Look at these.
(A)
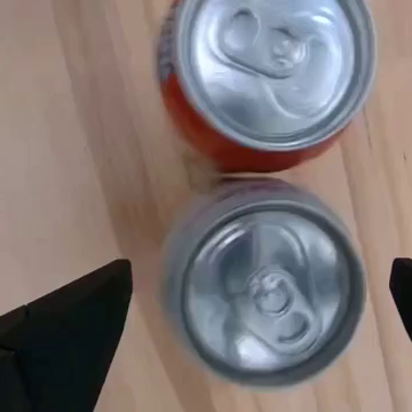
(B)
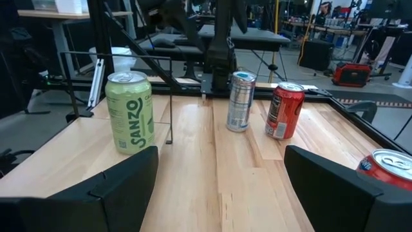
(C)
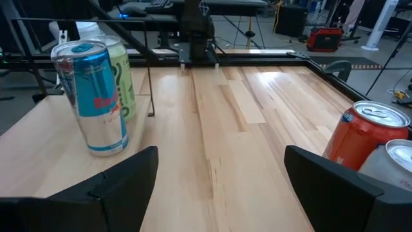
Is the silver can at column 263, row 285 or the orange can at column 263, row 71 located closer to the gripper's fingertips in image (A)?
silver can
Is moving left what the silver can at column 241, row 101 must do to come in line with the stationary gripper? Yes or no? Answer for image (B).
Yes
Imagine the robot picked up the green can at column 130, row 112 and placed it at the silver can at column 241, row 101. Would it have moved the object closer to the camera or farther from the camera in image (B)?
farther
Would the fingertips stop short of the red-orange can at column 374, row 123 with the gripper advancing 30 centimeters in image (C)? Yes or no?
No
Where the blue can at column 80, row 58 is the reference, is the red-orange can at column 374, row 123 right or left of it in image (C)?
right
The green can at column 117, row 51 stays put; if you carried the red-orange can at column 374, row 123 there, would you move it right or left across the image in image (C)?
left
